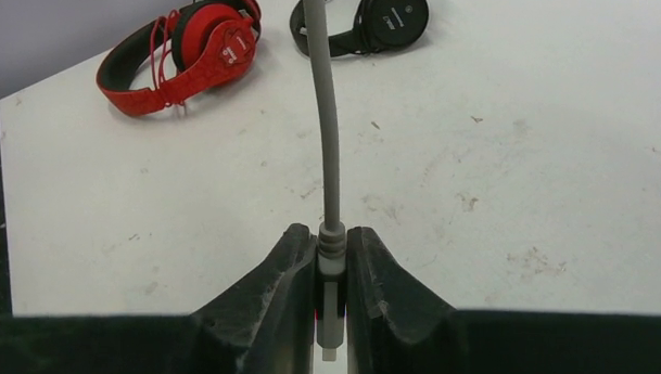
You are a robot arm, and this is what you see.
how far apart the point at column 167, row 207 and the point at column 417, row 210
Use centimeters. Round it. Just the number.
22

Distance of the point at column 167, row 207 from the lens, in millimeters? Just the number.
429

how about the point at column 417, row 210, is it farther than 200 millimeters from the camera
Yes.

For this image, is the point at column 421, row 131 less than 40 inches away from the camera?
Yes.

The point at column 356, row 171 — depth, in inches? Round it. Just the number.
16

